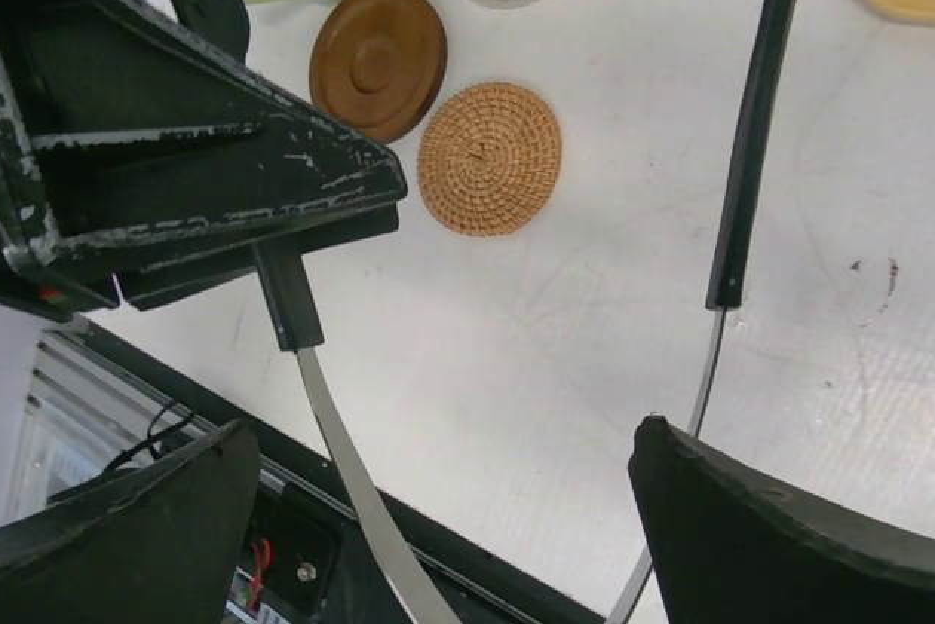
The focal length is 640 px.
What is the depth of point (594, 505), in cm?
38.1
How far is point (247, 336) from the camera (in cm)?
51.2
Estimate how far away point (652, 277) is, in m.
0.36
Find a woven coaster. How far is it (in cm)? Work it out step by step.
Position in the image: (489, 153)
Edge pixels: (489, 83), (489, 235)
Size in pixels = 235 - 83 = 152 px
Actual size ≈ 9.6 cm
Depth = focal length * actual size / size in pixels = 640 * 9.6 / 152 = 40.4 cm
